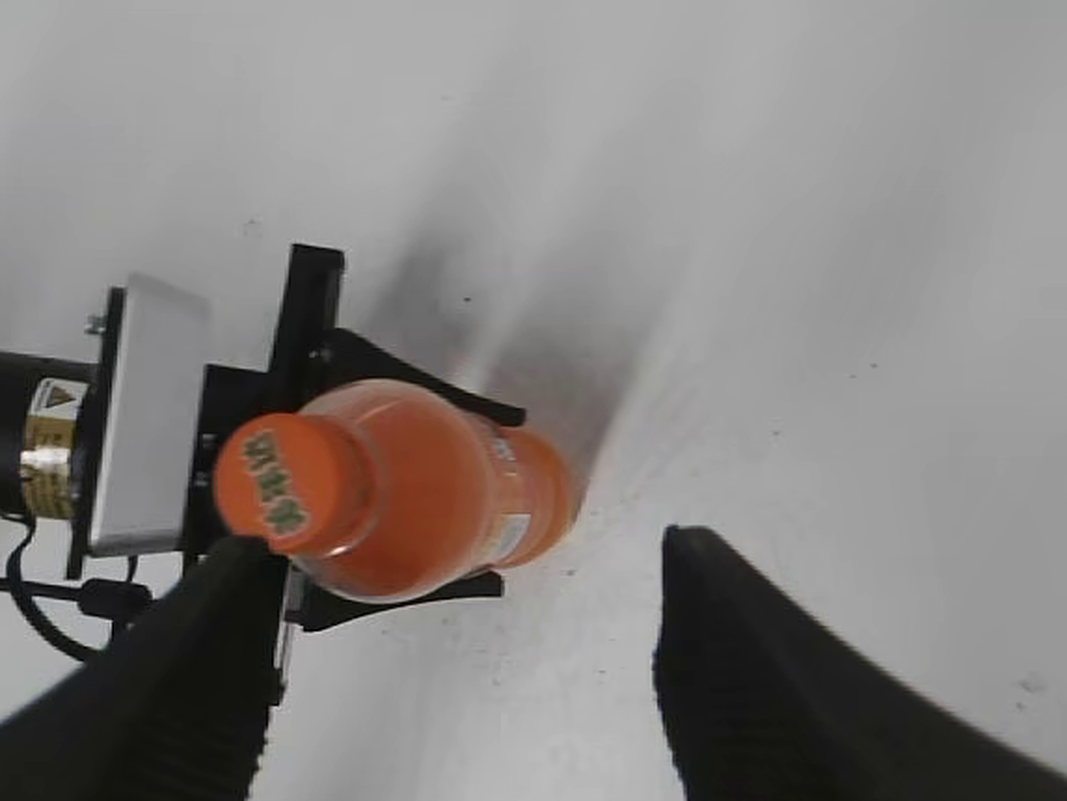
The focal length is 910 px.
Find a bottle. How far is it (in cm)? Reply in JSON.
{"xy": [390, 492], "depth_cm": 20.5}
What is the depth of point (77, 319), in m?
0.491
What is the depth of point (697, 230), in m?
0.410
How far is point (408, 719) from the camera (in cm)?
42.4
